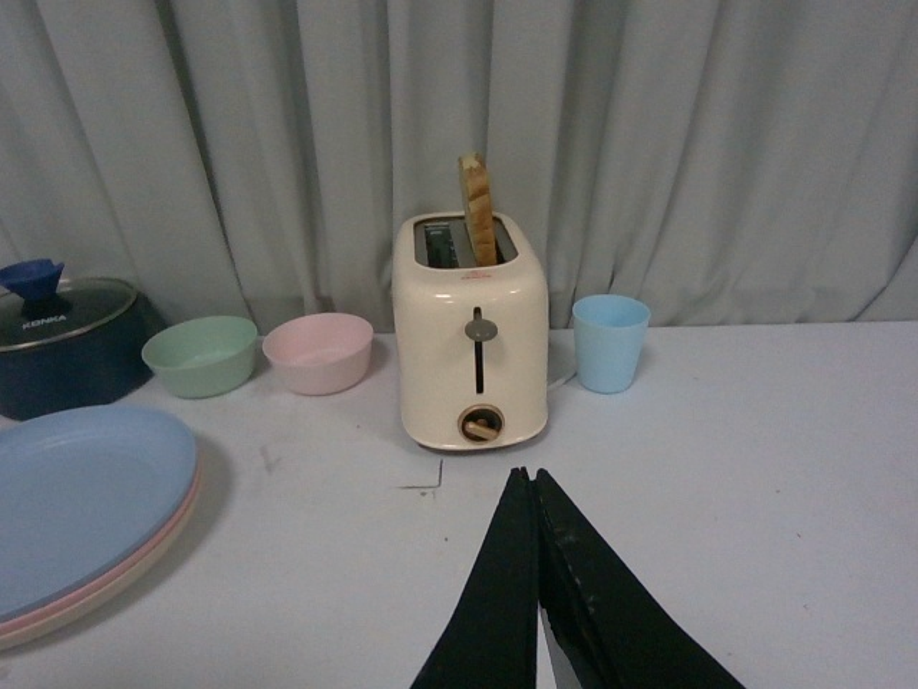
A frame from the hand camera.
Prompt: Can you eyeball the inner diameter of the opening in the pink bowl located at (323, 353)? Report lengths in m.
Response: 0.107 m

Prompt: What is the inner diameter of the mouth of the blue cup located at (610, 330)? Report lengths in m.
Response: 0.069 m

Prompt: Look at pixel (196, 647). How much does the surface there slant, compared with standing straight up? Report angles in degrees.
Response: 90 degrees

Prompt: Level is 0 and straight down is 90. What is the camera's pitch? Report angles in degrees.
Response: 30 degrees

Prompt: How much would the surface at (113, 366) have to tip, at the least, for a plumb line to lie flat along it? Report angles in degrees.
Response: 3 degrees

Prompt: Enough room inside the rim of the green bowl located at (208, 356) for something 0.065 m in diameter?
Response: Yes

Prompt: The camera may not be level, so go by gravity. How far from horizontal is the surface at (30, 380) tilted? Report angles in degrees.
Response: 84 degrees

